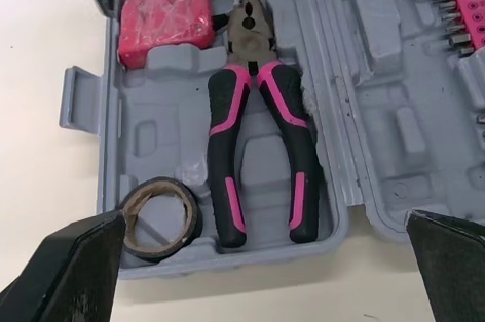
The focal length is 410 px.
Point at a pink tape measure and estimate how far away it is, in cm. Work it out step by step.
Location: (163, 19)
Endpoints: (119, 31), (210, 3)
Span in the image = sqrt((210 - 119)^2 + (31 - 3)^2) = 95 px
Real span: about 5.8 cm
Distance = focal length * real span / span in the image = 410 * 5.8 / 95 = 25.0 cm
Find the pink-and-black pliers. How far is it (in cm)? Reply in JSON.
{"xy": [289, 107], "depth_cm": 20.3}
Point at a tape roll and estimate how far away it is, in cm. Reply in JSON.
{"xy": [159, 230], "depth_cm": 20.3}
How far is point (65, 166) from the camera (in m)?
0.24
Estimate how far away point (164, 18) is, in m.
0.24
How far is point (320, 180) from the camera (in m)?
0.20
